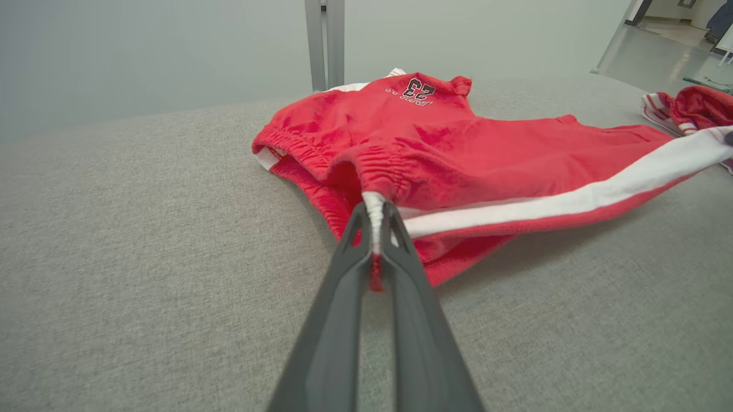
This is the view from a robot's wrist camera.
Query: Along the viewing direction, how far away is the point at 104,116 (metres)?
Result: 0.549
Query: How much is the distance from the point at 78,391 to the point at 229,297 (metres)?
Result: 0.077
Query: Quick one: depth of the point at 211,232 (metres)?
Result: 0.189
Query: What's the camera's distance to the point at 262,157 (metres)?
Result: 0.234
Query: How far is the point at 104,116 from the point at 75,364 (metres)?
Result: 0.623
